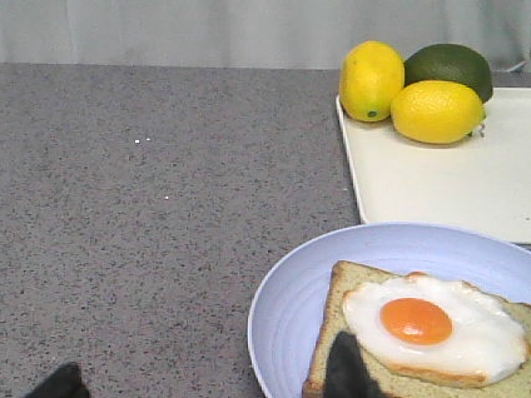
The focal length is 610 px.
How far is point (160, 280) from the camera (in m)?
0.438
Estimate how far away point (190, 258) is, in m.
0.456
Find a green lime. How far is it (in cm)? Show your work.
Pixel: (458, 63)
Edge pixels: (408, 59), (491, 77)
Apparent size = √((491 - 408)² + (77 - 59)²) = 85 px
True size ≈ 7.7 cm
Depth = focal length · true size / apparent size = 610 · 7.7 / 85 = 55.3 cm
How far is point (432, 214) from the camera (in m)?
0.498
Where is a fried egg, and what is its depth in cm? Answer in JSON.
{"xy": [436, 331], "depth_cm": 34.8}
